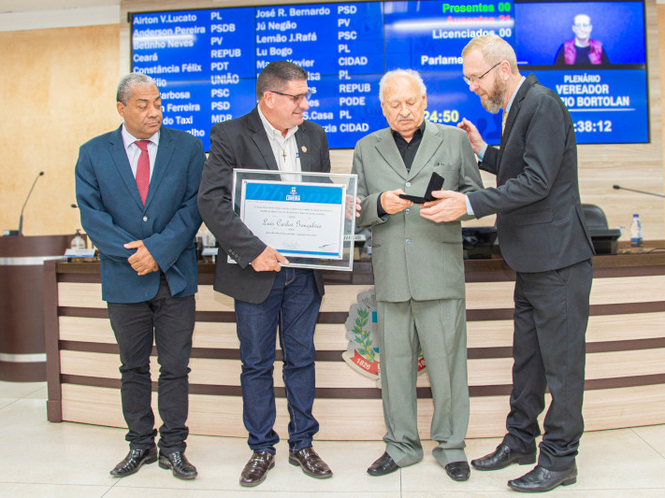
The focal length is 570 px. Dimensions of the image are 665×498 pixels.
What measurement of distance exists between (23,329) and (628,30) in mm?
5289

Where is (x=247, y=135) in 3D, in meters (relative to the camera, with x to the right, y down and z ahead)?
(-0.36, -0.48, 2.44)

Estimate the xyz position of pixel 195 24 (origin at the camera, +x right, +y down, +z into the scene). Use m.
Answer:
(-1.13, -1.86, 4.73)

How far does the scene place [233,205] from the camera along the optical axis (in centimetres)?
240

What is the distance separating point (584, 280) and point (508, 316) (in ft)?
2.07

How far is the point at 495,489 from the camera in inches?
91.2

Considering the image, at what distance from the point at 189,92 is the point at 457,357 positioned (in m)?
3.38

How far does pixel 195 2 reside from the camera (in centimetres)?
475

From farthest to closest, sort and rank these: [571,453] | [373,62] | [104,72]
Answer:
[104,72], [373,62], [571,453]

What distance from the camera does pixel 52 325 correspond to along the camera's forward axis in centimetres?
325

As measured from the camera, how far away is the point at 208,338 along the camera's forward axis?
2985mm

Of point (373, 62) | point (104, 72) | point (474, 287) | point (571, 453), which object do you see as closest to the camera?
point (571, 453)

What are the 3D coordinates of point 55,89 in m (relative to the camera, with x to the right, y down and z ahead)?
(-2.67, -1.55, 5.55)

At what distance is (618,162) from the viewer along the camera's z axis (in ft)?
15.2

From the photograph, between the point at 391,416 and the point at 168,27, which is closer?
the point at 391,416

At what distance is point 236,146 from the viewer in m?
2.42

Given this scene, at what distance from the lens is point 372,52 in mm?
4560

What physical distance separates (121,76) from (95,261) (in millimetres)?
2446

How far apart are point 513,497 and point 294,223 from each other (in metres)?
1.41

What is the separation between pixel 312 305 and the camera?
2540 millimetres

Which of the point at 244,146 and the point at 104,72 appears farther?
the point at 104,72

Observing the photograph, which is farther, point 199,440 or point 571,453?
point 199,440

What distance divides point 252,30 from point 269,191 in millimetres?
2777
